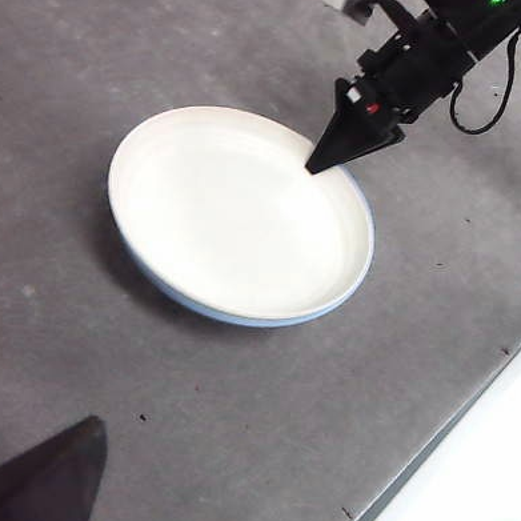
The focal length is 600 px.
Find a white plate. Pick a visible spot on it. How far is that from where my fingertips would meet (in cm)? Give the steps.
Where the fingertips would meet: pixel (337, 429), depth ≈ 12.3 cm
White plate: pixel (247, 237), depth ≈ 51.3 cm
Ahead = object depth - fingertip depth = 51.3 - 12.3 = 39.0 cm
Right of the fingertips ≈ -7.3 cm
Down from the fingertips ≈ -6.9 cm
Total distance = √(ahead² + right² + down²) = √(39.0² + (-7.3)² + (-6.9)²) = 40.3 cm
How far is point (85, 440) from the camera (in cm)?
11.3
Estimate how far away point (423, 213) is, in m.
0.637
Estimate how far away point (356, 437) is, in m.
0.462
